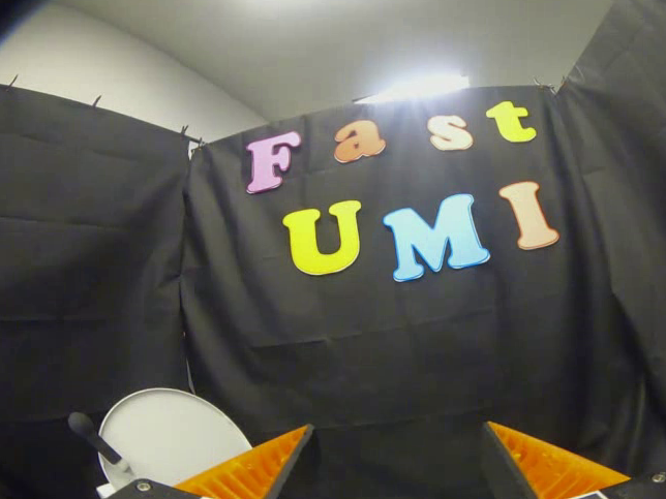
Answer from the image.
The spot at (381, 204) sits 1.319 metres from the camera.
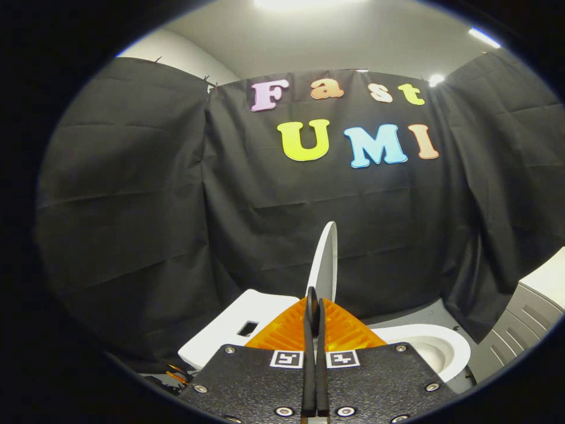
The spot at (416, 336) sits 0.310 metres from the camera.
